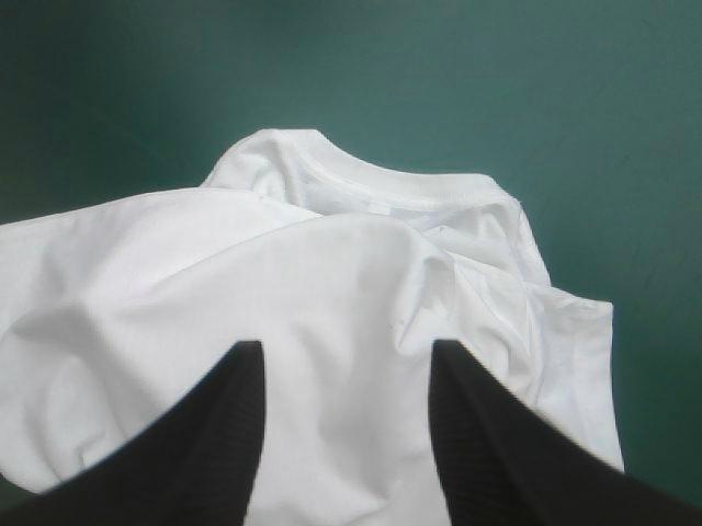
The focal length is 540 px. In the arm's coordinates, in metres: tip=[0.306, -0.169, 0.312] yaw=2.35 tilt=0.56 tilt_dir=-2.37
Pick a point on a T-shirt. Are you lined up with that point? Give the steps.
T-shirt: pixel (340, 260)
Where the gripper would land: (350, 357)
Offset right in the image ≈ -0.004 m
Offset up in the image ≈ 0.060 m
Image right, in the arm's axes = (cos(yaw), sin(yaw)) = (cos(2.35), sin(2.35)) = (-0.703, 0.711)
Image up, in the arm's axes = (-sin(yaw), cos(yaw)) = (-0.711, -0.703)
Move = offset right × image right + offset up × image up = -0.004 × (-0.703, 0.711) + 0.060 × (-0.711, -0.703) = (-0.040, -0.045) m
Target = tip + move = (0.306, -0.169) + (-0.040, -0.045) = (0.266, -0.214) m
Length of the move = √((-0.040)² + (-0.045)²) = 0.060 m
Lined up (within 0.02 m)? 0.060 ≥ 0.02, so no
